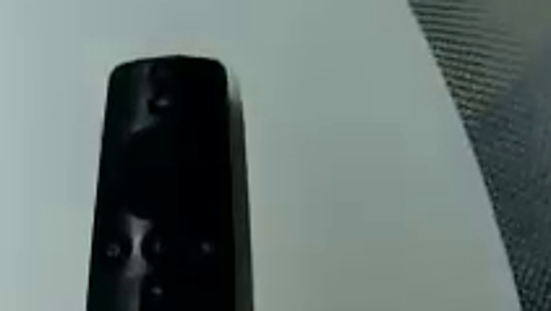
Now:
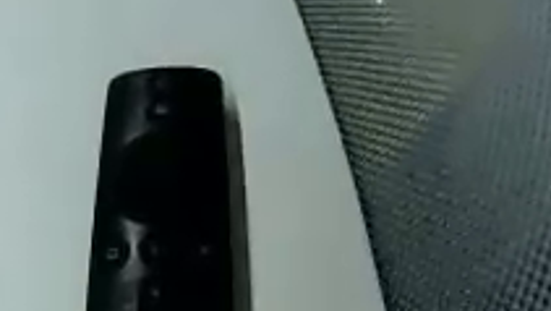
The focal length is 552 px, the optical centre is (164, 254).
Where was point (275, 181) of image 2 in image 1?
[406, 161]
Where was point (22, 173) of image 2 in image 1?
hidden
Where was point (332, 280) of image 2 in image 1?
[463, 254]
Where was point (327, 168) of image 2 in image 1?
[448, 151]
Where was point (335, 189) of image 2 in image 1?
[456, 171]
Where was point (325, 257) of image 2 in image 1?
[455, 233]
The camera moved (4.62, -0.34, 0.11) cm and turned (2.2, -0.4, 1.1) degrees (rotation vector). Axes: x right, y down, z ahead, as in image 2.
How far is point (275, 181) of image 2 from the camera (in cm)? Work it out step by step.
In image 1: (406, 161)
Lens distortion: too large to triangulate
Estimated depth ≈ 16.8 cm
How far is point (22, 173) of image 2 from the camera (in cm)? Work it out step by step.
In image 1: hidden, so can't triangulate
Estimated depth ≈ 17.2 cm
